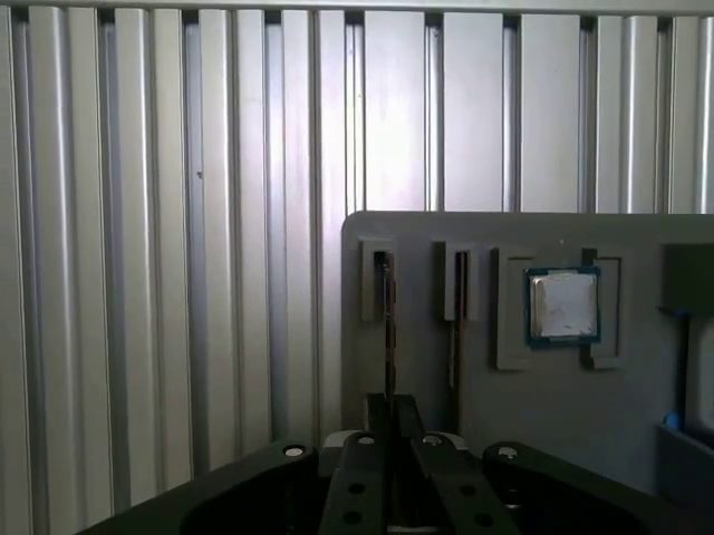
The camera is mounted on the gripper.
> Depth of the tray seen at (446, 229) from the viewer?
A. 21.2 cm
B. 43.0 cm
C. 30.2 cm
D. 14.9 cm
A
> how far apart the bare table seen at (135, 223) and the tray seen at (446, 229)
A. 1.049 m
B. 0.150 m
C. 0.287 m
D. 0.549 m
B
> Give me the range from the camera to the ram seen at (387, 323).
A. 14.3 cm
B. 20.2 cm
B
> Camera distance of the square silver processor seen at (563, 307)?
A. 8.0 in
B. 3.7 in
A
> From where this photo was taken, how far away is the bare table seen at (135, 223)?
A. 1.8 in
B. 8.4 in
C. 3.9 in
B
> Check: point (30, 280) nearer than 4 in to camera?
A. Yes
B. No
B
